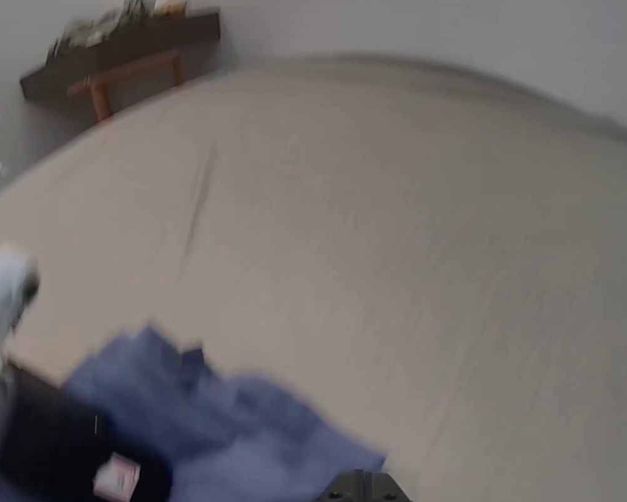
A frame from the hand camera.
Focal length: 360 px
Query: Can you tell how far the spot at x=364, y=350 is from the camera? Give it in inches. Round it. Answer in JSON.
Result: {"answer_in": 10}
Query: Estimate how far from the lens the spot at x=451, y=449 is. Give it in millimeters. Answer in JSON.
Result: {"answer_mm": 187}
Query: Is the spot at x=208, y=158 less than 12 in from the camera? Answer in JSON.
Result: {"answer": false}
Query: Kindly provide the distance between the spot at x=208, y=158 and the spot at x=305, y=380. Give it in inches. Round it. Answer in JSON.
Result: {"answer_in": 17}
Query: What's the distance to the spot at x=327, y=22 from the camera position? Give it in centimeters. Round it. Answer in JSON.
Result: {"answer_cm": 122}
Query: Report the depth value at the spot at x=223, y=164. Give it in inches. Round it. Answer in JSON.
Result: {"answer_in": 21}
